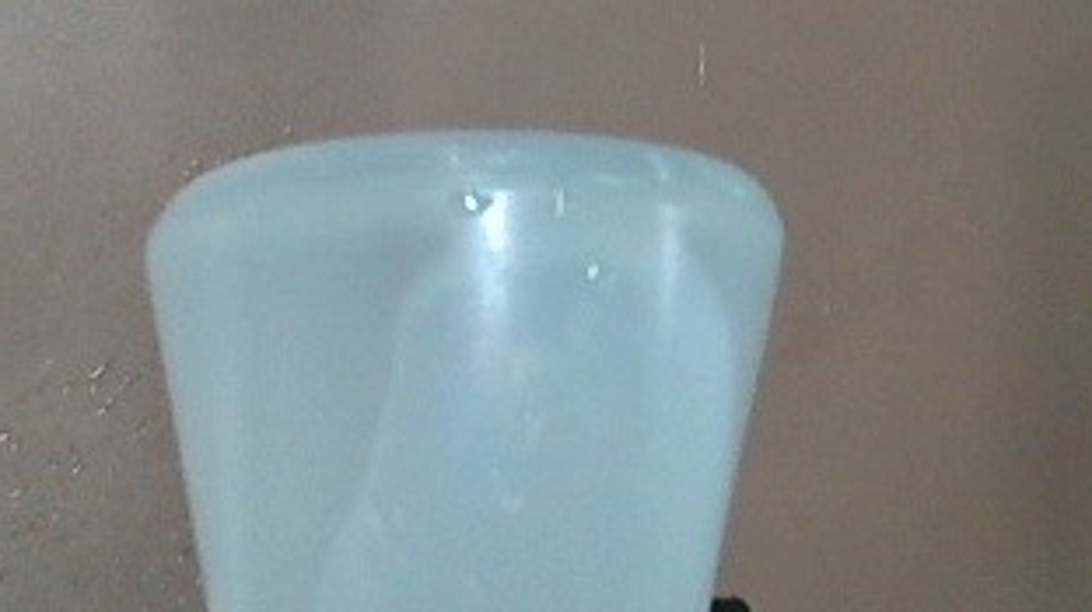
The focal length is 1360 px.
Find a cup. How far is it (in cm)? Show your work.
Pixel: (460, 358)
Edges: (201, 568), (715, 568)
Span in pixels = 715 − 201 = 514 px
Physical span ≈ 4.9 cm
Distance = focal length × physical span ÷ span in pixels = 1360 × 4.9 ÷ 514 = 13.0 cm
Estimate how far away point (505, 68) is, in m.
0.392
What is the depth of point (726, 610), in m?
0.158
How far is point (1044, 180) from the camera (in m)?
0.474
